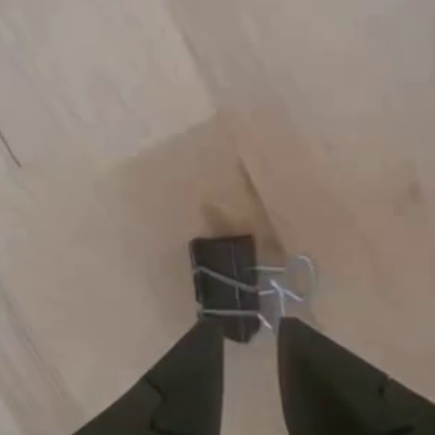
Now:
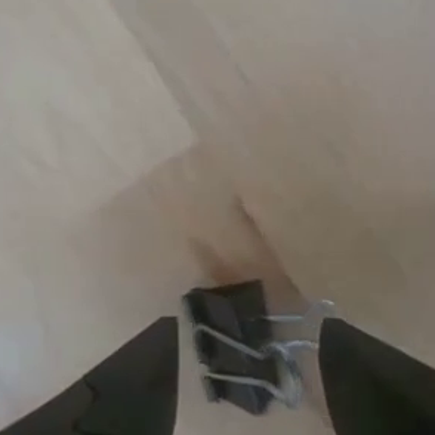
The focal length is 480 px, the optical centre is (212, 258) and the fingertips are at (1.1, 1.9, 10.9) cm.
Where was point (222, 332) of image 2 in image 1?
[219, 272]
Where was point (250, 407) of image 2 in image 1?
[237, 336]
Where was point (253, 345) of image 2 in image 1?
[246, 282]
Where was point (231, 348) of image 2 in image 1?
[226, 285]
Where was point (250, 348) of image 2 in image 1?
[243, 284]
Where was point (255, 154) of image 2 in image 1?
[260, 131]
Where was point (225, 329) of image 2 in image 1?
[222, 270]
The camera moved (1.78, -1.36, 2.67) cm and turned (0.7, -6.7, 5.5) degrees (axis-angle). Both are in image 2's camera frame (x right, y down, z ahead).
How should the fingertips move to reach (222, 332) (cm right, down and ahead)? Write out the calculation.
Same point in image 1: (219, 272)
Lens distortion: small
With the camera's turn undone = (219, 272) rotated by (-0.7, 6.7, -5.5) degrees = (277, 275)
Disparity in y = 275 - 332 = -57 px
Pixels from centre = 275 - 258 = 17 px
Depth = (focal length * move down - pixels from centre * move ahead) / disparity = (480 * (-1.36) - 17 * 2.67) / (-57) = (-652.8 - 45.39) / (-57) = -698.19 / (-57) = 12.2 cm
Right of the camera = (x - centre x) * depth / focal length = (222 - 212) * 12.2 / 480 = 0.3 cm
Down from the camera = (y - centre y) * depth / focal length = (332 - 258) * 12.2 / 480 = 1.9 cm
From the fingertips = (right, down, depth) - fingertips = (0.3, 1.9, 12.2) - (1.1, 1.9, 10.9) = (-0.8, 0.0, 1.3) cm
Would closing now pinch that exact spot? maybe
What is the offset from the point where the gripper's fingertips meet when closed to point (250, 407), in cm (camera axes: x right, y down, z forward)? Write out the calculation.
Same point in image 1: (237, 336)
Lens distortion: small
With the camera's turn undone = (237, 336) rotated by (-0.7, 6.7, -5.5) degrees = (302, 338)
Disparity in y = 338 - 407 = -69 px
Pixels from centre = 338 - 258 = 80 px
Depth = (focal length * move down - pixels from centre * move ahead) / disparity = (480 * (-1.36) - 80 * 2.67) / (-69) = (-652.8 - 213.6) / (-69) = -866.4 / (-69) = 12.6 cm
Right of the camera = (x - centre x) * depth / focal length = (250 - 212) * 12.6 / 480 = 1.0 cm
Down from the camera = (y - centre y) * depth / focal length = (407 - 258) * 12.6 / 480 = 3.9 cm
From the fingertips = (right, down, depth) - fingertips = (1.0, 3.9, 12.6) - (1.1, 1.9, 10.9) = (-0.1, 2.0, 1.7) cm
Would closing now pinch that exact spot? no
